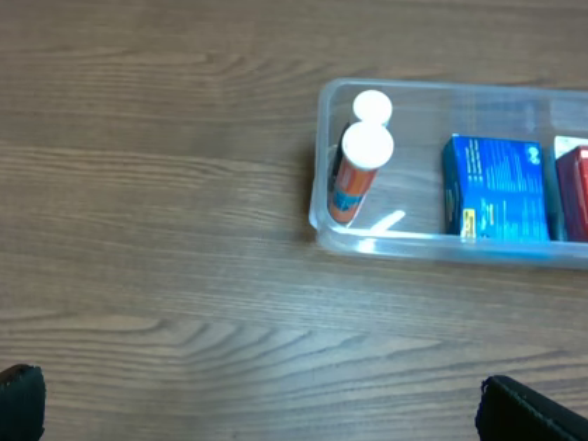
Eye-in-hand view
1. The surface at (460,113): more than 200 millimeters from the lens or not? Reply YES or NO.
YES.
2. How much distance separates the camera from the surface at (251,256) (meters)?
0.424
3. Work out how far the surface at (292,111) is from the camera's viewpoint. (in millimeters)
474
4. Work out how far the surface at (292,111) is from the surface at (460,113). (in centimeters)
16.1
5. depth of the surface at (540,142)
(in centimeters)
44.5
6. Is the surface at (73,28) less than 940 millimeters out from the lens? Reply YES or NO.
YES.
